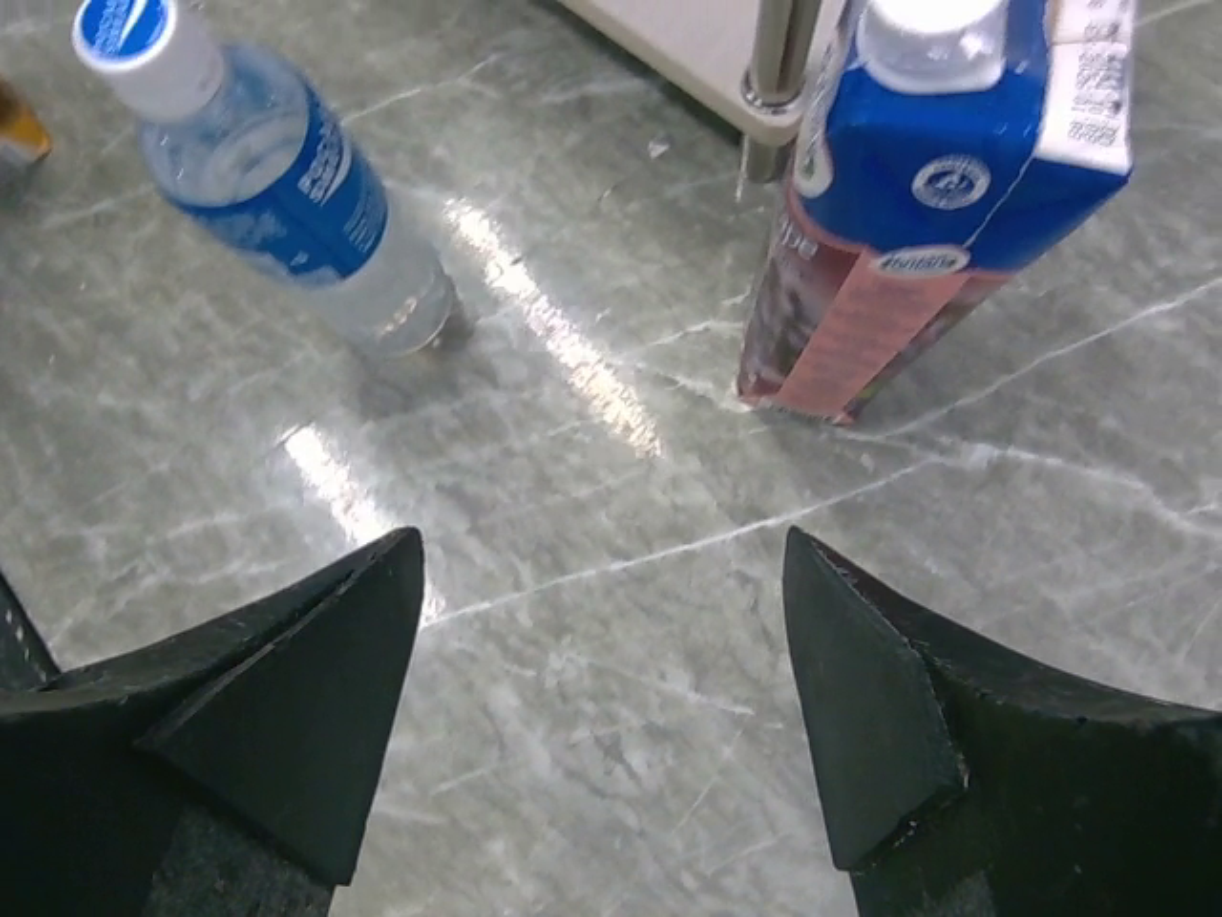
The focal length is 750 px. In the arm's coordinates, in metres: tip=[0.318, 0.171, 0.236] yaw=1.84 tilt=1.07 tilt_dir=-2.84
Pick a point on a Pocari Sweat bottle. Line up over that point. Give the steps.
Pocari Sweat bottle: at (243, 148)
Going straight down, the gripper lands at: (647, 580)
Gap right in the picture ≈ -0.119 m
Gap up in the picture ≈ 0.129 m
Picture right, in the arm's axes = (cos(yaw), sin(yaw)) = (cos(1.84), sin(1.84)) = (-0.266, 0.964)
Picture up, in the arm's axes = (-sin(yaw), cos(yaw)) = (-0.964, -0.266)
Move = gap right · picture right + gap up · picture up = -0.119 · (-0.266, 0.964) + 0.129 · (-0.964, -0.266) = (-0.093, -0.149) m
New position = tip + move = (0.318, 0.171) + (-0.093, -0.149) = (0.225, 0.022) m
Length of the move = √((-0.093)² + (-0.149)²) = 0.176 m
Lined up to begin with (within 0.02 m)? 0.176 ≥ 0.02, so no
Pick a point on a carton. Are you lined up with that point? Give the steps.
Carton: at (965, 134)
Going straight down, the gripper lands at: (647, 580)
Gap right in the picture ≈ 0.078 m
Gap up in the picture ≈ 0.087 m
Picture right, in the arm's axes = (cos(yaw), sin(yaw)) = (cos(1.84), sin(1.84)) = (-0.266, 0.964)
Picture up, in the arm's axes = (-sin(yaw), cos(yaw)) = (-0.964, -0.266)
Move = gap right · picture right + gap up · picture up = 0.078 · (-0.266, 0.964) + 0.087 · (-0.964, -0.266) = (-0.105, 0.052) m
New position = tip + move = (0.318, 0.171) + (-0.105, 0.052) = (0.213, 0.223) m
Length of the move = √((-0.105)² + 0.052²) = 0.117 m
Lined up (within 0.02 m)? 0.117 ≥ 0.02, so no
